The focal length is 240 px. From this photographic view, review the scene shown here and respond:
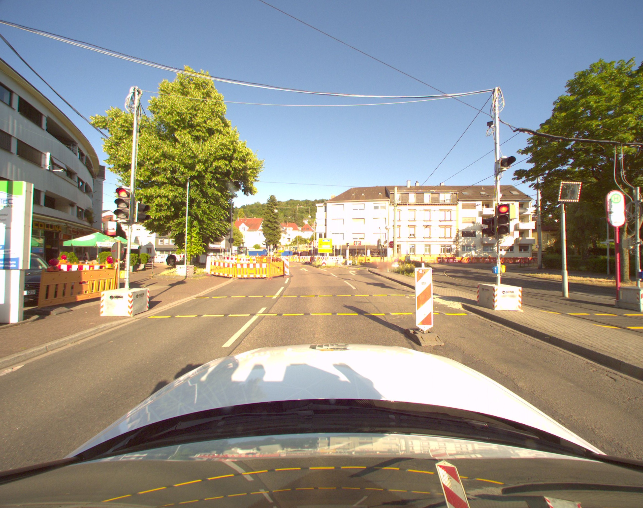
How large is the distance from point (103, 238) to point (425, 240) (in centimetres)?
4634

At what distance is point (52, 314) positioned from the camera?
6.08 m

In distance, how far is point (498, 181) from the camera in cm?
665

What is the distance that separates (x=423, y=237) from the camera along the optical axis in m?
47.1

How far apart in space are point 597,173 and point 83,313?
23.7 meters

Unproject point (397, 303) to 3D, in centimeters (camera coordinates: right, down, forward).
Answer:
(220, 155, 738)

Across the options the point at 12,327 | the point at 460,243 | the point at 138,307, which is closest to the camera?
the point at 12,327

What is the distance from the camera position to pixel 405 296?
28.5 ft

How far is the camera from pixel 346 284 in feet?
39.0

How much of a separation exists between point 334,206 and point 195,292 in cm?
4228

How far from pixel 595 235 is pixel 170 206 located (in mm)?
36283

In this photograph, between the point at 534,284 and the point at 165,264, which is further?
the point at 165,264

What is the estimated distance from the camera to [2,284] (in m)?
5.22

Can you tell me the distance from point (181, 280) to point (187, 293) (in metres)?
4.29

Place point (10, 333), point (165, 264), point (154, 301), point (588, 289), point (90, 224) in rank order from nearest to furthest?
point (10, 333) < point (154, 301) < point (588, 289) < point (90, 224) < point (165, 264)

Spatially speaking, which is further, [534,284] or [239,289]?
[534,284]

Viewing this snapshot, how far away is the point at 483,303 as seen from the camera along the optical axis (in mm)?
6770

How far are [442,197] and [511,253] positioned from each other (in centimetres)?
1681

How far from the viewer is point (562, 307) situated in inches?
292

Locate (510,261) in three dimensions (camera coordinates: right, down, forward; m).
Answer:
(30.73, 1.43, 40.01)

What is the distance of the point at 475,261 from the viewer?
4178 cm

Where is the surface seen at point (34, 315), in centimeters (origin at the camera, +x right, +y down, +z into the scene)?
(-678, 144, 559)

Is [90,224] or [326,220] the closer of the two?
[90,224]
